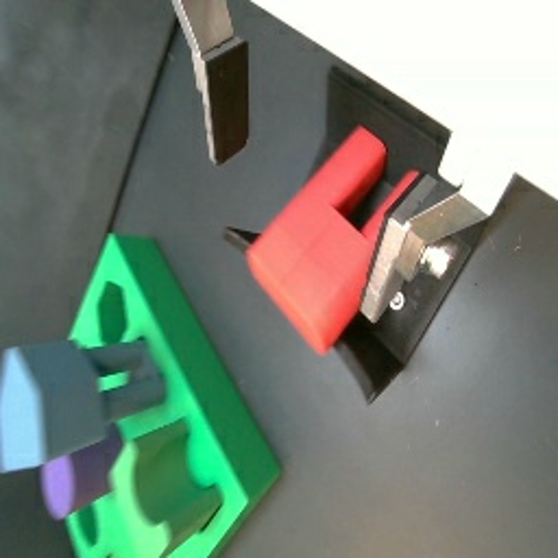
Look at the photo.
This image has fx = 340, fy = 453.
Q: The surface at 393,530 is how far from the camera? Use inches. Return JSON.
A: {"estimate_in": 9.4}
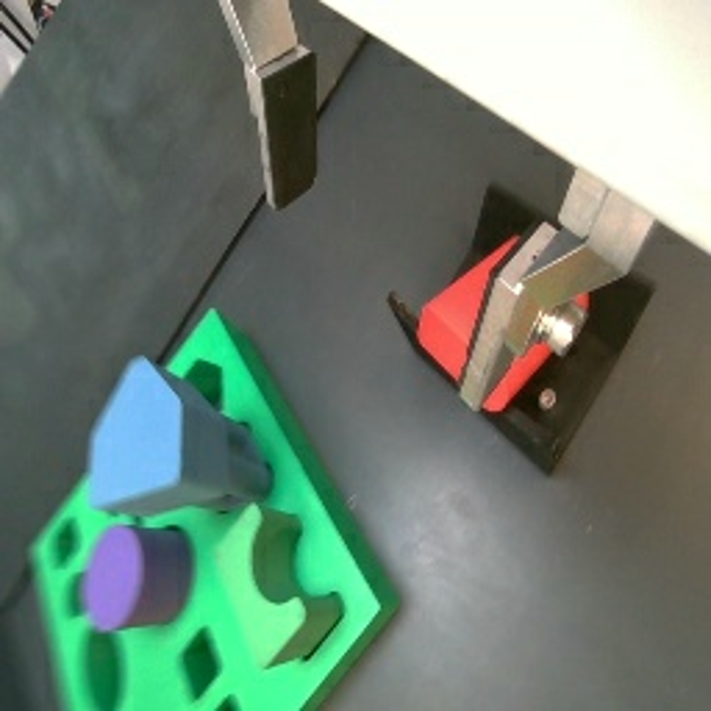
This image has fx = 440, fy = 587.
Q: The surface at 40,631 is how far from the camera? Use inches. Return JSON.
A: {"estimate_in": 16.5}
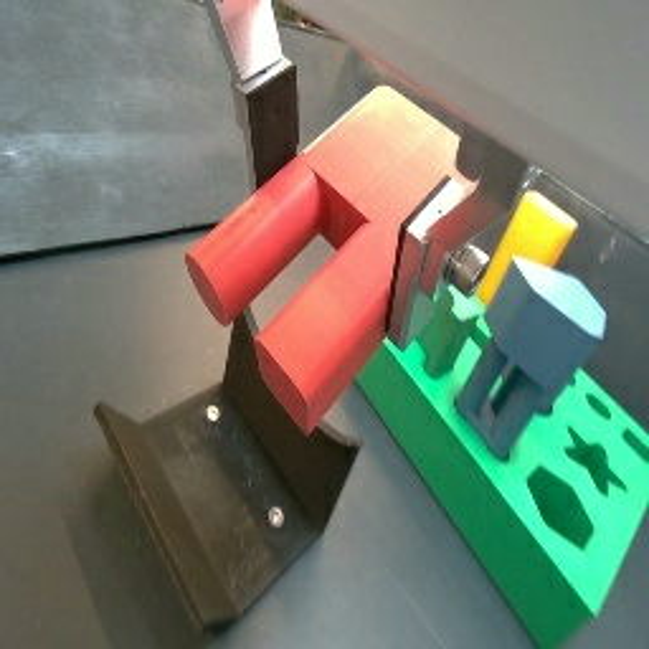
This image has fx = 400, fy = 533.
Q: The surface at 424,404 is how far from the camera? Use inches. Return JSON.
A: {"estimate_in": 12.7}
